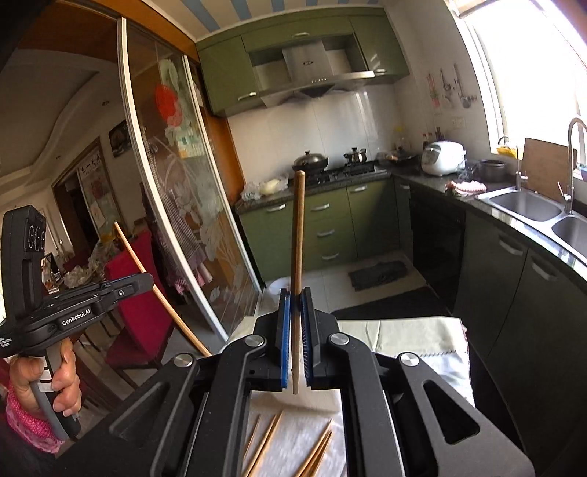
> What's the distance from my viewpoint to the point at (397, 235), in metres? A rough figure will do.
1.8
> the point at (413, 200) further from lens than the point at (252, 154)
No.
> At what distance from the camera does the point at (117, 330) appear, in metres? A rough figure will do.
1.8
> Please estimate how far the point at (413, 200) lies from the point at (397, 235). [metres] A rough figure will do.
0.5
